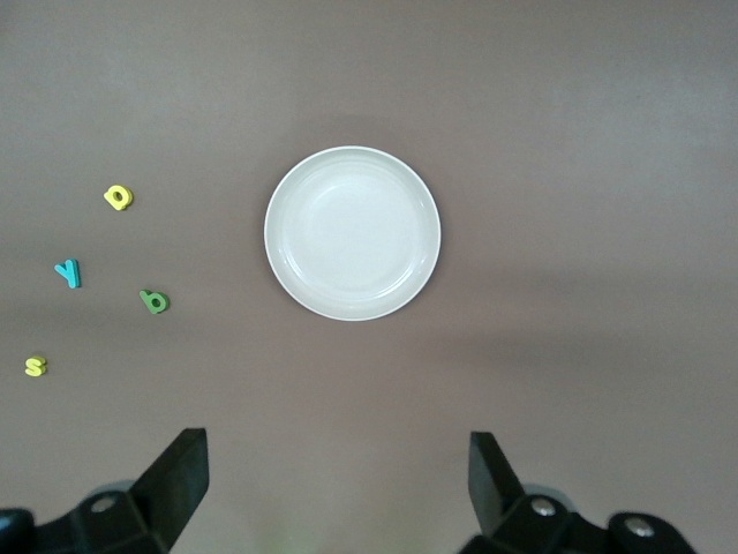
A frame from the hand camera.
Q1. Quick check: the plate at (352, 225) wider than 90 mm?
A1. Yes

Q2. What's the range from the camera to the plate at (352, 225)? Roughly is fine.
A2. 20 in

